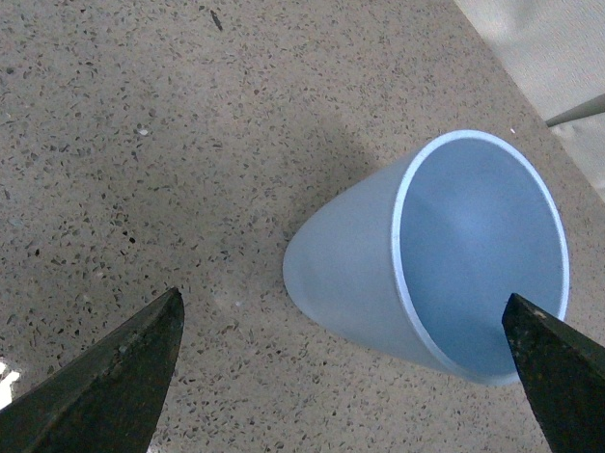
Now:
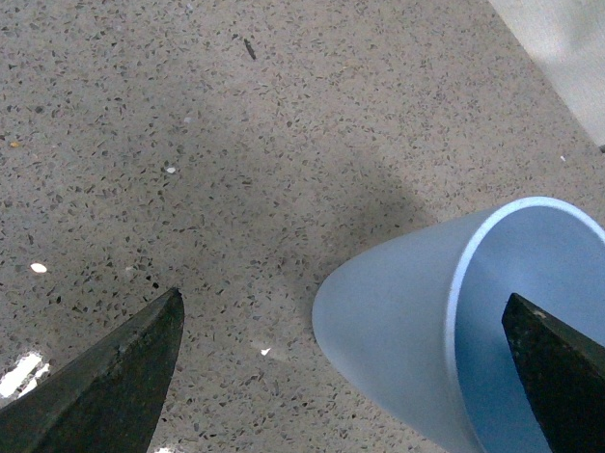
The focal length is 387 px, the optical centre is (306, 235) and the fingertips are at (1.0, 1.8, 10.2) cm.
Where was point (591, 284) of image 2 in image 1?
[524, 215]
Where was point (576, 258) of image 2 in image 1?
[510, 192]
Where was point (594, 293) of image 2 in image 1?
[527, 223]
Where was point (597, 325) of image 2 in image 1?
[531, 250]
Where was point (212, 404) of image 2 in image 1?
[190, 351]
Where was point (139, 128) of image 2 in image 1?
[111, 92]
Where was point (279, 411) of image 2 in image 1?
[254, 358]
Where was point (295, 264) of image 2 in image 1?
[266, 222]
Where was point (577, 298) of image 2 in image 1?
[514, 230]
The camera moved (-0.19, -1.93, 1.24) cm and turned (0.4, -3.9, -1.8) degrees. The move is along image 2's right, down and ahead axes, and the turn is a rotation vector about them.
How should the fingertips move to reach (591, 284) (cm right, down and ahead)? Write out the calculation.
In image 1: (524, 215)
Lens distortion: small
Corrected for the turn = (524, 215) rotated by (-0.4, 3.9, 1.8) degrees = (561, 224)
Shift in y = 224 − 284 = -60 px
Pixels from centre = 224 − 235 = -11 px
Depth = (focal length × move down − pixels from centre × move ahead) / shift = (387 × (-1.93) − (-11) × 1.24) / (-60) = (-746.91 − (-13.64)) / (-60) = -733.27 / (-60) = 12.2 cm
Right of the camera = (x − centre x) × depth / focal length = (591 − 306) × 12.2 / 387 = 9.0 cm
Down from the camera = (y − centre y) × depth / focal length = (284 − 235) × 12.2 / 387 = 1.5 cm
From the fingertips = (right, down, depth) − fingertips = (9.0, 1.5, 12.2) − (1.0, 1.8, 10.2) = (8.0, -0.3, 2.0) cm
Is that point where the fingertips would close? no
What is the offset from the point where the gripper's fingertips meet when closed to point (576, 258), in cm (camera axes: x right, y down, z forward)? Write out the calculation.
In image 1: (510, 192)
Lens distortion: small
Corrected for the turn = (510, 192) rotated by (-0.4, 3.9, 1.8) degrees = (546, 200)
Shift in y = 200 − 258 = -58 px
Pixels from centre = 200 − 235 = -35 px
Depth = (focal length × move down − pixels from centre × move ahead) / shift = (387 × (-1.93) − (-35) × 1.24) / (-58) = (-746.91 − (-43.4)) / (-58) = -703.51 / (-58) = 12.1 cm
Right of the camera ≈ 8.6 cm
Down from the camera ≈ 0.7 cm
From the fingertips = (right, down, depth) − fingertips = (8.6, 0.7, 12.1) − (1.0, 1.8, 10.2) = (7.6, -1.1, 1.9) cm
Is that point where the fingertips would close? no
